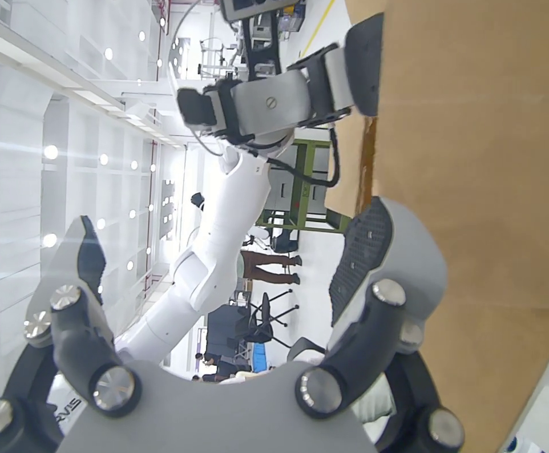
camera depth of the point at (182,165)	634 centimeters
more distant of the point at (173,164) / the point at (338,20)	The point at (173,164)
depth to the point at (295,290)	350 centimeters
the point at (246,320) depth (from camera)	373 centimeters
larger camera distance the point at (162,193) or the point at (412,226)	The point at (162,193)
